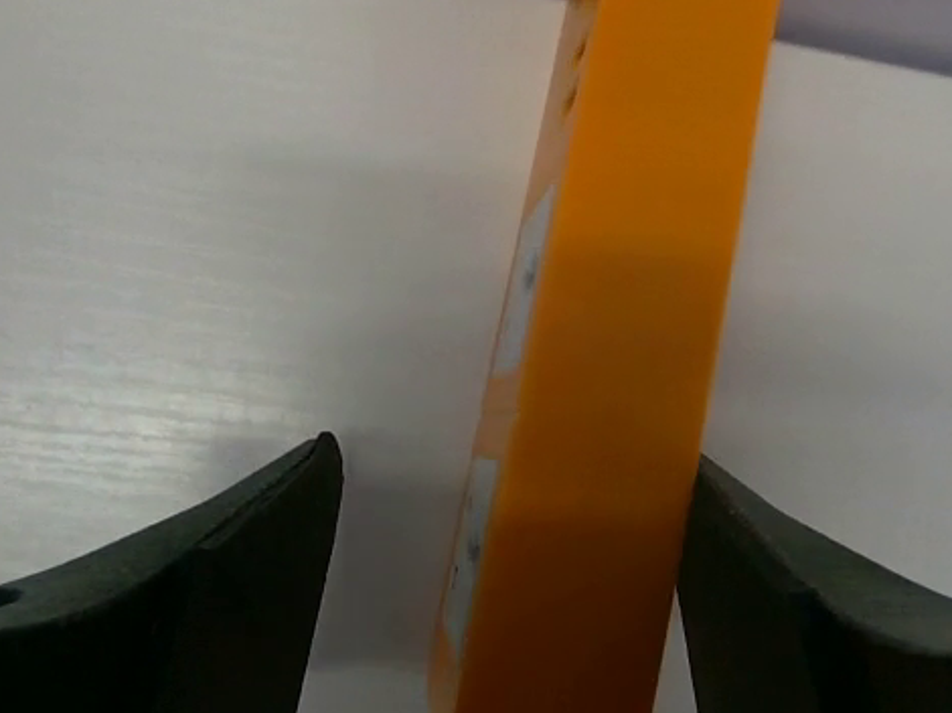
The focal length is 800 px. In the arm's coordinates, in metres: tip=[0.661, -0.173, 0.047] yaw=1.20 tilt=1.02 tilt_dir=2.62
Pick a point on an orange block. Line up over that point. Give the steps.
Orange block: pixel (558, 600)
Where the gripper would land: (502, 461)
Offset right in the picture: about 0.004 m
Offset up in the picture: about -0.021 m
Picture right, in the arm's axes = (cos(yaw), sin(yaw)) = (cos(1.20), sin(1.20)) = (0.362, 0.932)
Picture up, in the arm's axes = (-sin(yaw), cos(yaw)) = (-0.932, 0.362)
Move = offset right * picture right + offset up * picture up = 0.004 * (0.362, 0.932) + (-0.021) * (-0.932, 0.362) = (0.021, -0.004) m
Goal = tip + move = (0.661, -0.173) + (0.021, -0.004) = (0.682, -0.177) m
Length of the move = sqrt(0.021^2 + (-0.004)^2) = 0.021 m
Already lined up (within 0.02 m)? 0.021 >= 0.02, so no
